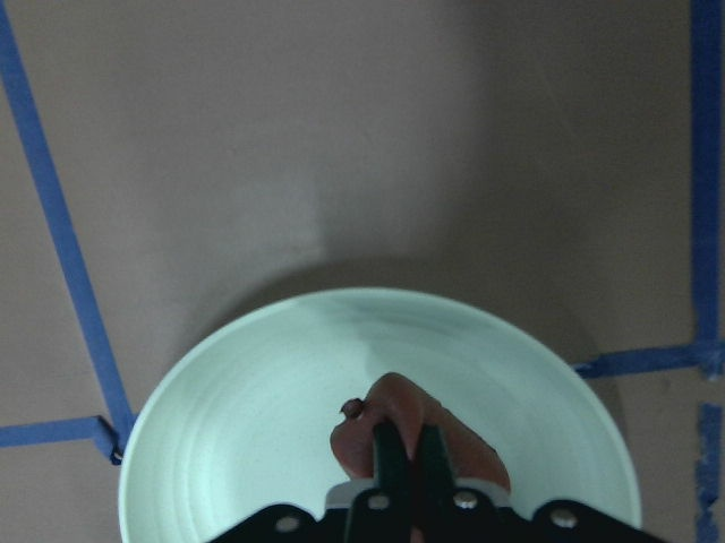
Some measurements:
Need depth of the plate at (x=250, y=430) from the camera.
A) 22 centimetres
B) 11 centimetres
A
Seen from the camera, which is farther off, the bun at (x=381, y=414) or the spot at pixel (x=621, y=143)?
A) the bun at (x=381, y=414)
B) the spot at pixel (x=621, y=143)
B
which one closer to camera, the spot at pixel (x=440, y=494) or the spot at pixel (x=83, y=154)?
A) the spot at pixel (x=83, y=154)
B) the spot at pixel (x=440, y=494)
B
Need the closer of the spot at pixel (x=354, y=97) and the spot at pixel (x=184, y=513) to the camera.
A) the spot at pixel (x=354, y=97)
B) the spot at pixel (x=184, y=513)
A
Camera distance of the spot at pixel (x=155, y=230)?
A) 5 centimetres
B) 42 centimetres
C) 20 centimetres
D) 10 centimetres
C
